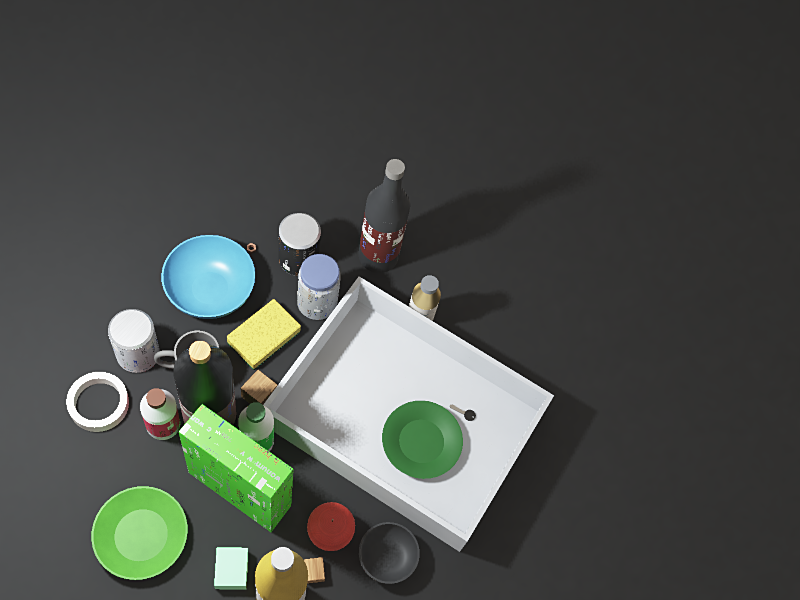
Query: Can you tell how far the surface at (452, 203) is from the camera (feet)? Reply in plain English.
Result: Roughly 6.6 feet.
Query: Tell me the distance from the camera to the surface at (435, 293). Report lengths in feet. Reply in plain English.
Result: Its depth is about 5.9 feet.
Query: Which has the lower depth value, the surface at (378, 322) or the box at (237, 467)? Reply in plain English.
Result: The box at (237, 467), I think.
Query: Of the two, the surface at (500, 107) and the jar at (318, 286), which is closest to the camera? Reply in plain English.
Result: That would be the jar at (318, 286).
